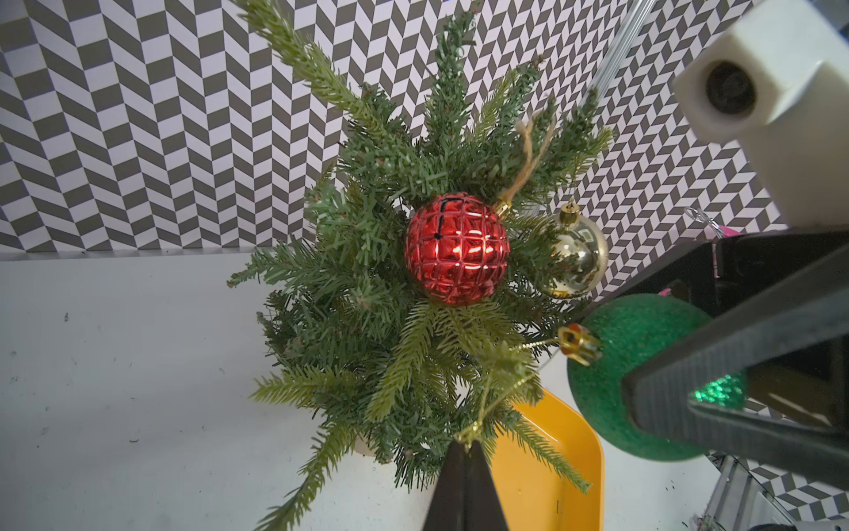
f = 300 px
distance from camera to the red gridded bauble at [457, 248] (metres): 0.145
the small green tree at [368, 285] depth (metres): 0.144
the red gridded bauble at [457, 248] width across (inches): 2.0
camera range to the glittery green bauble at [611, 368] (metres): 0.102
